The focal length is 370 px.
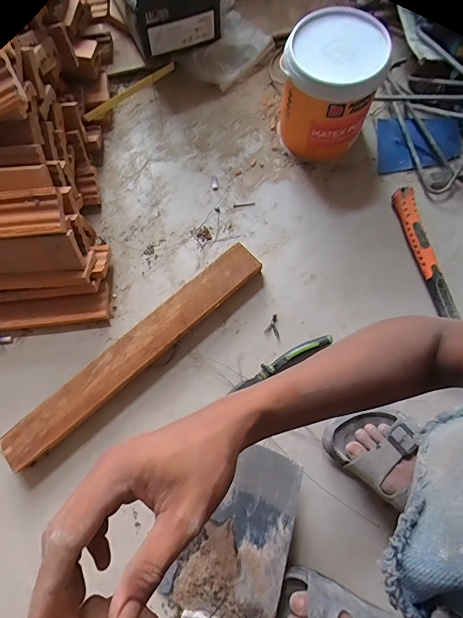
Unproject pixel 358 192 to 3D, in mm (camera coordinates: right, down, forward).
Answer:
(228, -209, 661)

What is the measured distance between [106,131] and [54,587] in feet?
2.418

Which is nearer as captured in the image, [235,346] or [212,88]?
[235,346]

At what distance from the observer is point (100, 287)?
61.4 centimetres

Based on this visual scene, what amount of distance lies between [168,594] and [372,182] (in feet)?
2.363

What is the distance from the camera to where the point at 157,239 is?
0.655 meters

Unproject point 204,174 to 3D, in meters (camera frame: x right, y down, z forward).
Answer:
(-0.051, -0.251, 0.686)

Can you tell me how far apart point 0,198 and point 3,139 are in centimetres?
8.2

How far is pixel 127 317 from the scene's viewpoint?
62.0 centimetres

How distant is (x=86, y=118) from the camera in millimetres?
691

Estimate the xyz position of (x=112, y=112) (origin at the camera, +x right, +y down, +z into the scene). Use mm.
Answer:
(-233, -383, 716)

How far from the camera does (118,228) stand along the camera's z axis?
0.663m

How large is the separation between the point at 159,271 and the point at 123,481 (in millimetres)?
460

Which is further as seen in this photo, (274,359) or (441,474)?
(274,359)

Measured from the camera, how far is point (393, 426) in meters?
0.522

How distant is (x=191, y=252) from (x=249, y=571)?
1.592ft

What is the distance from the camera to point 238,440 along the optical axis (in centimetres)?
25.7

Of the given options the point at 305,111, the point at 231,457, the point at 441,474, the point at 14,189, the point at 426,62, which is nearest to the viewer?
the point at 441,474

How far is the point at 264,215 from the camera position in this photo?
0.658m

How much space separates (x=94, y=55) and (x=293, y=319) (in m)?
0.597

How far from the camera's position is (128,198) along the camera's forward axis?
0.675 meters

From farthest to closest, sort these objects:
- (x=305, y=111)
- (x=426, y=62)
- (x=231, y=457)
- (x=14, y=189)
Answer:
1. (x=426, y=62)
2. (x=305, y=111)
3. (x=14, y=189)
4. (x=231, y=457)

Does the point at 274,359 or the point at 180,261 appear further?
the point at 180,261
